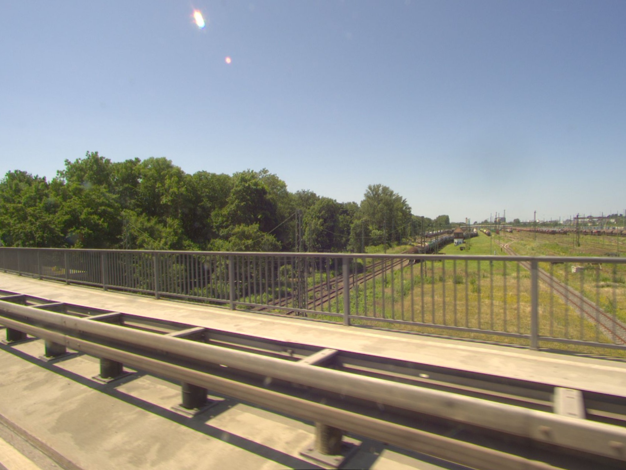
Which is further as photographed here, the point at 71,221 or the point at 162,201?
the point at 162,201

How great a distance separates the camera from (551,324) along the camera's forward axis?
3670cm

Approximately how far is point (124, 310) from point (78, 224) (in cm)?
5066

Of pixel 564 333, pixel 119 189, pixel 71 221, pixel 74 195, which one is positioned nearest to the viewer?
pixel 564 333

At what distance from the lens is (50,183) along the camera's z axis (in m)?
59.9

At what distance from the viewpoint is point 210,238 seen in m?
78.1

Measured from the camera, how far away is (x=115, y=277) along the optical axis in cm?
922

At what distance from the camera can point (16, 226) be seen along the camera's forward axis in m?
45.3

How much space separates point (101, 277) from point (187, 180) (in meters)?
72.1

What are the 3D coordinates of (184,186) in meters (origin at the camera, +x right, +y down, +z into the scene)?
(-25.18, -9.05, 76.53)

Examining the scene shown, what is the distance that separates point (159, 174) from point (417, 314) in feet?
179

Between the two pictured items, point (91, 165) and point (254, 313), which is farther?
point (91, 165)

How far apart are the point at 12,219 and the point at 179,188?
26886 mm

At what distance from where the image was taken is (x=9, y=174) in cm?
6823

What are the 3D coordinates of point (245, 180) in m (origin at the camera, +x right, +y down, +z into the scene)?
(-13.44, -10.55, 78.09)

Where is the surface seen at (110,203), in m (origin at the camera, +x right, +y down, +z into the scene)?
(-29.96, -4.48, 57.92)

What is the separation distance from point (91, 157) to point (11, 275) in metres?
65.8

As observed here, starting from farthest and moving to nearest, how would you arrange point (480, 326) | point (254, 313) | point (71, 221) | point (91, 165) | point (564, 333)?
point (91, 165) > point (71, 221) > point (254, 313) > point (480, 326) > point (564, 333)

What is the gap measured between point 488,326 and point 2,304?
3906 centimetres

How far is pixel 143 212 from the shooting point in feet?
233

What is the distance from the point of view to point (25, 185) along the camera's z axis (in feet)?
210

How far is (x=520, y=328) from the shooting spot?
35800mm

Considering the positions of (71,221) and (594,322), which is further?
(71,221)
